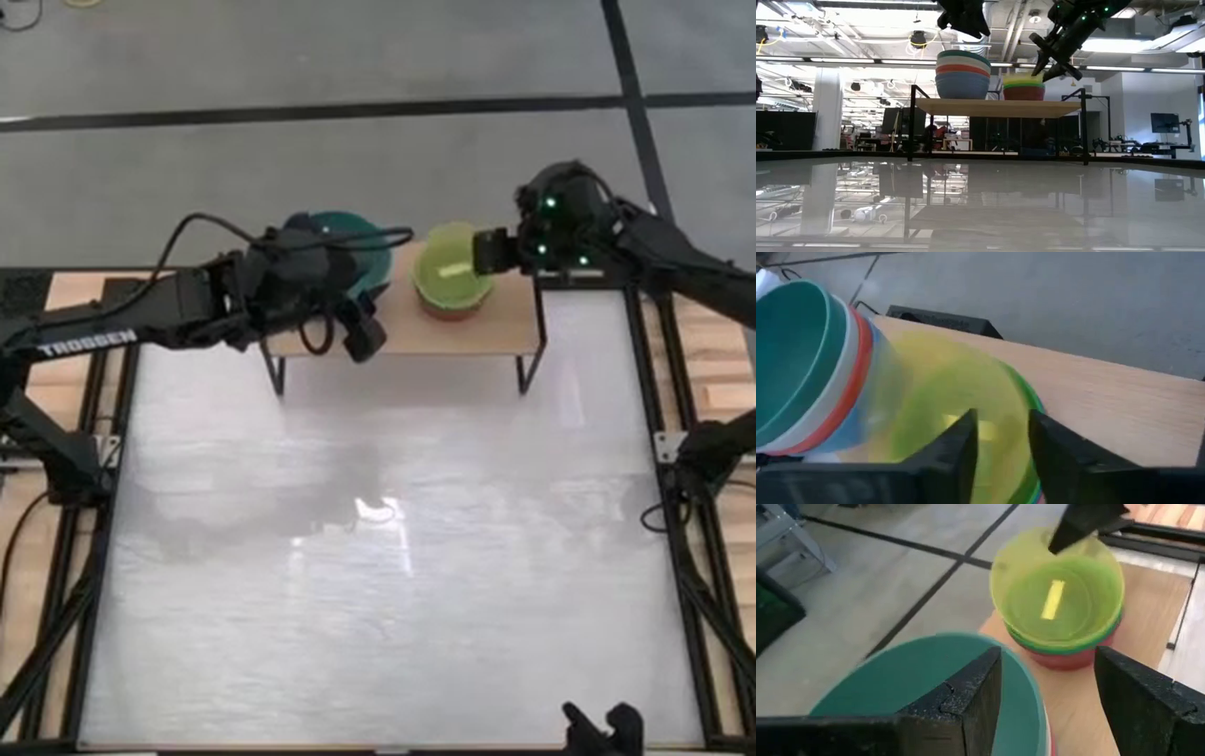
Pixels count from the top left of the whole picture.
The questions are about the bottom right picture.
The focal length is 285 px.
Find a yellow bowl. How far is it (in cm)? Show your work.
Pixel: (1057, 600)
Edges: (990, 578), (1123, 601)
Span in the image = sqrt((1123 - 990)**2 + (601 - 578)**2) = 135 px
Real span ~ 12.0 cm
Distance from the camera = focal length * real span / span in the image = 285 * 12.0 / 135 = 25.3 cm
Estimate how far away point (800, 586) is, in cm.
243.9
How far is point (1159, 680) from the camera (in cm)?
7.6
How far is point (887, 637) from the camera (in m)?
1.75
